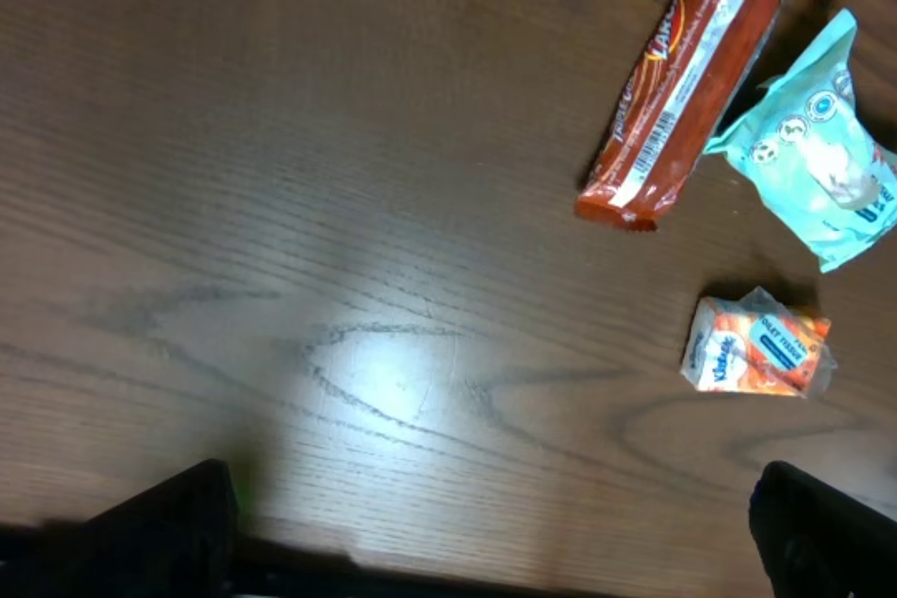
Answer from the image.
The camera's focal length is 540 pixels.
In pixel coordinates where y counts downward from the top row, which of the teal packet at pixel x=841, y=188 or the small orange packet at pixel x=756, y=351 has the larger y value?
The small orange packet.
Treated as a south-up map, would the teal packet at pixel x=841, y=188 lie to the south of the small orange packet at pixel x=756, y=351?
Yes.
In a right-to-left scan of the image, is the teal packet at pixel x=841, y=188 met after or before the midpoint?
Before.
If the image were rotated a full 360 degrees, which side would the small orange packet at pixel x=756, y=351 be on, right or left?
Right.
